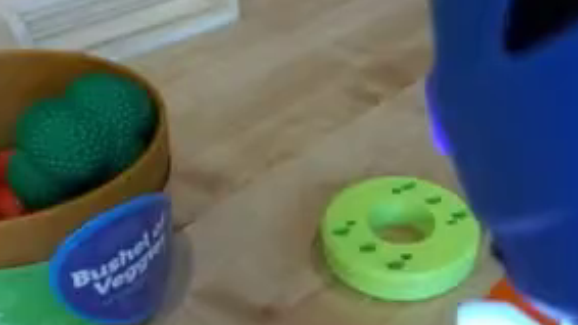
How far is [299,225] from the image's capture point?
17.65 inches

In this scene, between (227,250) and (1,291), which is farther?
(227,250)

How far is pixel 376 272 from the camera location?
15.15 inches

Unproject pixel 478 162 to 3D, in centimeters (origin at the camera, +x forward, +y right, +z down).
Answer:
(8.8, 2.3, 0.0)

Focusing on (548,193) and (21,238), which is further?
(21,238)

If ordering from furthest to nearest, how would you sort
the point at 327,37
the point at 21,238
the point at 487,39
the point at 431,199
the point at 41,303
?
the point at 327,37, the point at 431,199, the point at 41,303, the point at 21,238, the point at 487,39

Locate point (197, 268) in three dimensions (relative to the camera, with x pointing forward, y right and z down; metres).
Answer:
(0.422, -0.050, 0.059)

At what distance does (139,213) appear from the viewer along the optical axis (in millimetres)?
339

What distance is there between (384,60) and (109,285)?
344 millimetres

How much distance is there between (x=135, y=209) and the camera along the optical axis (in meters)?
0.33

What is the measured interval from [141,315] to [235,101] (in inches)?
9.06

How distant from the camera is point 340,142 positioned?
52.1cm

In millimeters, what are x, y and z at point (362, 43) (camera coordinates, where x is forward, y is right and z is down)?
(641, 63, -101)

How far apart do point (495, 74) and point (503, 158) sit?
10 millimetres

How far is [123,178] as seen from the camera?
0.32 meters

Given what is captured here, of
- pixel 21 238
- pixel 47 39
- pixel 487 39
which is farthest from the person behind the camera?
pixel 47 39

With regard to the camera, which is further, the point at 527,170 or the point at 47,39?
the point at 47,39

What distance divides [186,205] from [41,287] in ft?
0.50

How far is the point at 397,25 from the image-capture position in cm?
67.0

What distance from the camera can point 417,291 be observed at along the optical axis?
386 mm

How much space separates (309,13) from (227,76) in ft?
0.44

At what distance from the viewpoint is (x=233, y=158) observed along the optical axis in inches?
20.04

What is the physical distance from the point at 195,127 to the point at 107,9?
0.14 metres
